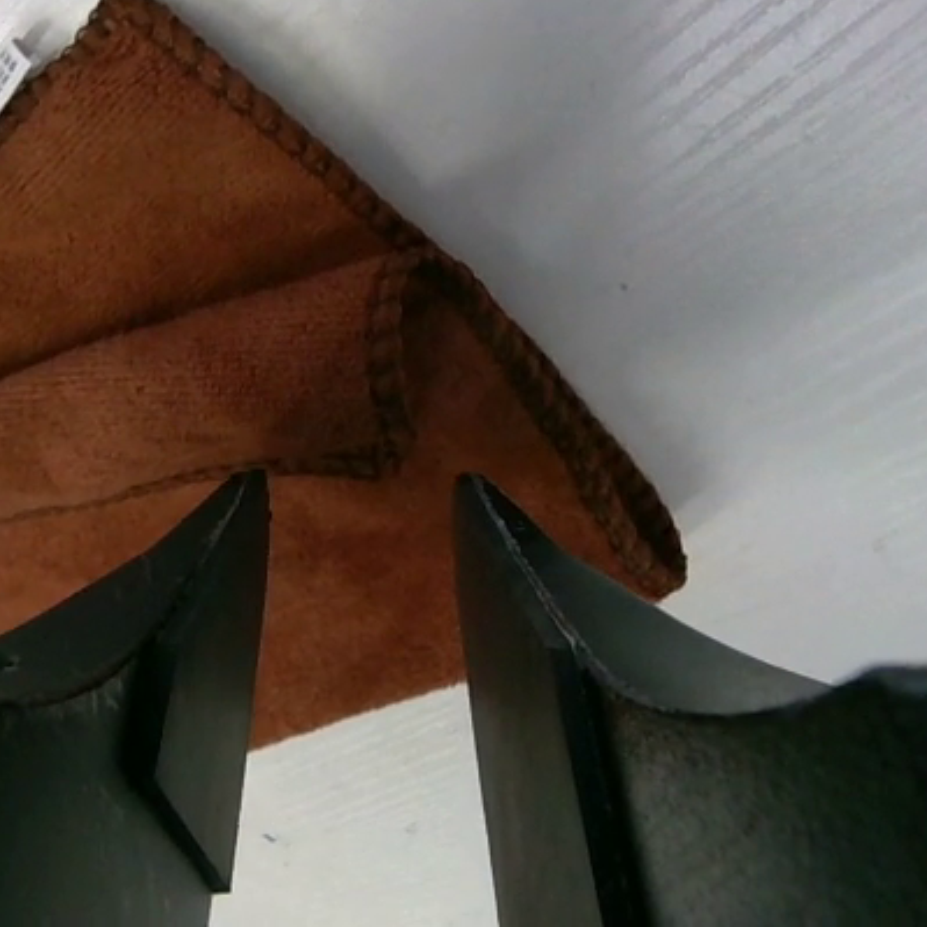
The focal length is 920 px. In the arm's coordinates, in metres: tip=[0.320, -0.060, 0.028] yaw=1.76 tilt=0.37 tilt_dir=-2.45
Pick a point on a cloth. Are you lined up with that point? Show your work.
Cloth: pixel (154, 298)
Spot straight below the gripper: (363, 478)
Error right in the picture: about -0.039 m
Error up in the picture: about 0.024 m
Picture right, in the arm's axes = (cos(yaw), sin(yaw)) = (cos(1.76), sin(1.76)) = (-0.188, 0.982)
Picture up, in the arm's axes = (-sin(yaw), cos(yaw)) = (-0.982, -0.188)
Move = error right * picture right + error up * picture up = -0.039 * (-0.188, 0.982) + 0.024 * (-0.982, -0.188) = (-0.016, -0.043) m
New position = tip + move = (0.320, -0.060) + (-0.016, -0.043) = (0.304, -0.103) m
Distance to move = sqrt((-0.016)^2 + (-0.043)^2) = 0.046 m
Lined up (within 0.02 m)? 0.046 >= 0.02, so no
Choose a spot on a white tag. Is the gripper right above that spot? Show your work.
White tag: pixel (1, 80)
Spot straight below the gripper: (363, 478)
Error right in the picture: about -0.058 m
Error up in the picture: about 0.061 m
Picture right, in the arm's axes = (cos(yaw), sin(yaw)) = (cos(1.76), sin(1.76)) = (-0.188, 0.982)
Picture up, in the arm's axes = (-sin(yaw), cos(yaw)) = (-0.982, -0.188)
Move = error right * picture right + error up * picture up = -0.058 * (-0.188, 0.982) + 0.061 * (-0.982, -0.188) = (-0.049, -0.068) m
New position = tip + move = (0.320, -0.060) + (-0.049, -0.068) = (0.271, -0.128) m
Distance to move = sqrt((-0.049)^2 + (-0.068)^2) = 0.084 m
Lined up (within 0.02 m)? 0.084 >= 0.02, so no
